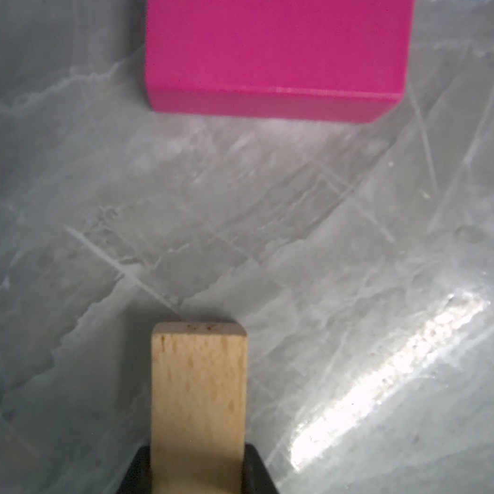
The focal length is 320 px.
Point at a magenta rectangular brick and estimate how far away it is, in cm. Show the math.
Position in the image: (267, 58)
Edges: (146, 60), (407, 60)
Apparent size = 407 - 146 = 261 px
Actual size ≈ 5.7 cm
Distance = focal length · actual size / apparent size = 320 · 5.7 / 261 = 7.0 cm
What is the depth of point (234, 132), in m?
0.085
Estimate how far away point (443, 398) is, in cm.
9.1
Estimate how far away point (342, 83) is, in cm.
7.0
